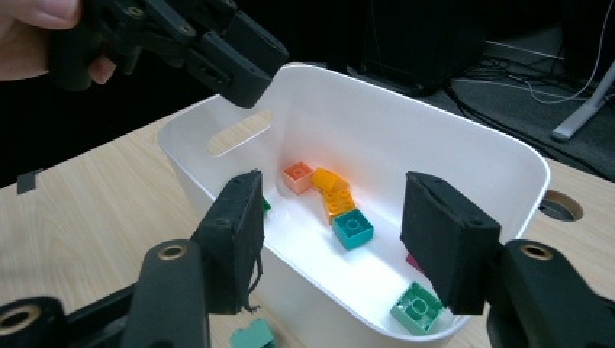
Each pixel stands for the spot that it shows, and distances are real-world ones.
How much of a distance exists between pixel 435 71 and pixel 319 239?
1598 millimetres

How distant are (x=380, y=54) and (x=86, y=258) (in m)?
1.764

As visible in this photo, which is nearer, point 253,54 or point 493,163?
point 253,54

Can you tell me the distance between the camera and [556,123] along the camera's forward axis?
1.537 meters

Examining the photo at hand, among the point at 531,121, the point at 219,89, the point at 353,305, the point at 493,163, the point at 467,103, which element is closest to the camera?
the point at 219,89

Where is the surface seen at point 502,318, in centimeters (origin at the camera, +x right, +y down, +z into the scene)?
(4.0, 2.9, 6.3)

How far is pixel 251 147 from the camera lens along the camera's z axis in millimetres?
350

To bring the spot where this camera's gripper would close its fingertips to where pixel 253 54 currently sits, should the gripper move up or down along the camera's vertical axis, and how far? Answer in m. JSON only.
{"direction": "up", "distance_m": 0.081}

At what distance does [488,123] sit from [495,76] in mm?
553

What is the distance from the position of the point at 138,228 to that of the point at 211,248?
1.161 ft

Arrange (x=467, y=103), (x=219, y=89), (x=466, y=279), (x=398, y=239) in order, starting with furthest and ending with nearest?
1. (x=467, y=103)
2. (x=398, y=239)
3. (x=219, y=89)
4. (x=466, y=279)

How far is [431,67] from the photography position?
165.3cm

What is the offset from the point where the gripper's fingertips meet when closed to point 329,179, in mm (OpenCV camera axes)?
(18, 0, 256)

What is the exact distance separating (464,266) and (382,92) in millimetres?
245

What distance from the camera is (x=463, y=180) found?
0.270 metres

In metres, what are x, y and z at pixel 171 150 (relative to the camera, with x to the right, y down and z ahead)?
(-0.116, -0.020, 0.271)

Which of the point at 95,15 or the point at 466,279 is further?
the point at 95,15

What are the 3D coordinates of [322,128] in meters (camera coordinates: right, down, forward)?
(0.018, -0.052, 0.365)

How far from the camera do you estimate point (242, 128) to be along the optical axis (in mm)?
515

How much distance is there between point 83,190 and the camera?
1.398 ft

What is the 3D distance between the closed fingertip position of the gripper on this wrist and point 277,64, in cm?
11.8

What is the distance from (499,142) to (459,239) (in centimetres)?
20.6

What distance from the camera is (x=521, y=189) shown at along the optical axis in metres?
0.225

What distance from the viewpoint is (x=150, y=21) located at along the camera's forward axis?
0.477 feet

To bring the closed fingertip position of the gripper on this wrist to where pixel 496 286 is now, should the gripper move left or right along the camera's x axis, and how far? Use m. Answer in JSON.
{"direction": "right", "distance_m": 0.030}

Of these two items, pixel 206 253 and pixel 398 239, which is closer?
pixel 206 253

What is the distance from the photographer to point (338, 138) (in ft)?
1.177
